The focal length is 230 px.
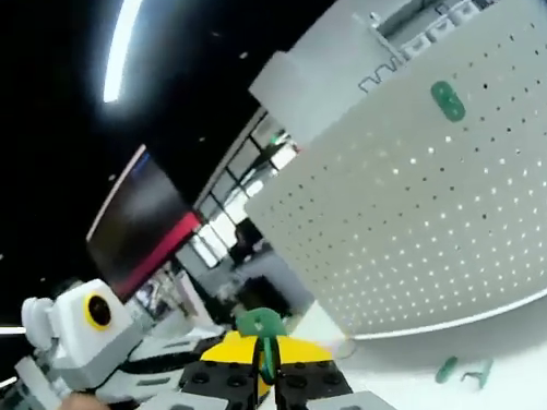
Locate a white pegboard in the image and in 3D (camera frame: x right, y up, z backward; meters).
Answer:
(459, 200), at (0.216, 0.013, -0.206)

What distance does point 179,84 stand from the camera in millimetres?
2254

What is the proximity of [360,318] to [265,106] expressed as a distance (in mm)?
3023

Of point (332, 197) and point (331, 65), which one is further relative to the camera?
point (331, 65)

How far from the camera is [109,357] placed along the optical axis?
101 mm

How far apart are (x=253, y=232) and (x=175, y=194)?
2264mm

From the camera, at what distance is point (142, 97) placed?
2.032 m

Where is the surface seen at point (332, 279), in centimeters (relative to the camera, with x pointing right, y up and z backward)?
(10.5, -13.0, -38.4)

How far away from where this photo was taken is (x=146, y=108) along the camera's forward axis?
7.256 feet

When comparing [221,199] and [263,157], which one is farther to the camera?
[221,199]

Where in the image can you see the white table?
[524,396]

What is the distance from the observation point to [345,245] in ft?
1.104

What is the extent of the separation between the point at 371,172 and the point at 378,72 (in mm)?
2613

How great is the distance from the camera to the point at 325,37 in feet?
7.317

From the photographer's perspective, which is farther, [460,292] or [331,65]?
[331,65]

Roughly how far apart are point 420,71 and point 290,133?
9.420ft

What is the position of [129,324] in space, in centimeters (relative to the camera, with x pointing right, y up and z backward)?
(-11.2, -9.0, -13.6)

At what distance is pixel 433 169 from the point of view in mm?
214

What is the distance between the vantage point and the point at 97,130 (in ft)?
6.048
